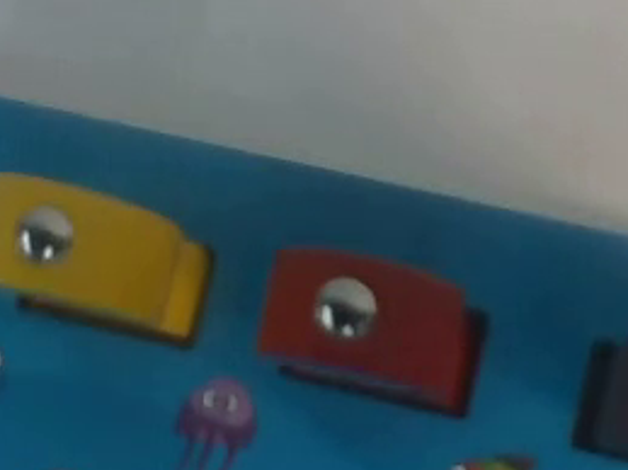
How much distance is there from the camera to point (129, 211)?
16.8cm

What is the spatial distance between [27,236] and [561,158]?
7.8 centimetres

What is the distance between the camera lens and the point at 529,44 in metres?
0.206

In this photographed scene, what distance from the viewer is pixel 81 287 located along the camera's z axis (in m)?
0.165

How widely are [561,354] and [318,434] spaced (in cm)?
3.3

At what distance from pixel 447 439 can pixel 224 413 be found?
0.098 ft

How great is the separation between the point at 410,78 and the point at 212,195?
33 millimetres

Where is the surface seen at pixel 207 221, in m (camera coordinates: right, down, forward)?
(-0.014, -0.002, 0.199)

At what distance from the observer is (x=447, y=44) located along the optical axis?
0.681 feet

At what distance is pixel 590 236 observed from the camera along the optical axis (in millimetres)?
195

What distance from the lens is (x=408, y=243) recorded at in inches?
7.73

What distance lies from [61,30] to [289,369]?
6.2 centimetres

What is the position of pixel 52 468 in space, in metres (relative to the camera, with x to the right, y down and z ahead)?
(-0.035, 0.032, 0.195)

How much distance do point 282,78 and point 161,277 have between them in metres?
0.046

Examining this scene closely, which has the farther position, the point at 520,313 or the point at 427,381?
the point at 520,313

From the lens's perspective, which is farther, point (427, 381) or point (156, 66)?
point (156, 66)

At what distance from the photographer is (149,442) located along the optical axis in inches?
7.65

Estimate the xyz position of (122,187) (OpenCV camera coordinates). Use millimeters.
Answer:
(-26, -6, 200)

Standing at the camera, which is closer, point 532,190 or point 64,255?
point 64,255

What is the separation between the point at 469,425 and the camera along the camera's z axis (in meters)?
0.192

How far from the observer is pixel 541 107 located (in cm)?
20.5
